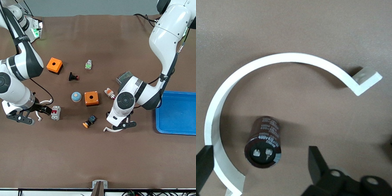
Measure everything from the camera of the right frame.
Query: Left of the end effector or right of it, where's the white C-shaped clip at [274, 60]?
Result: Right.
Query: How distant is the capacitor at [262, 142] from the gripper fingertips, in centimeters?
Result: 3.6 cm.
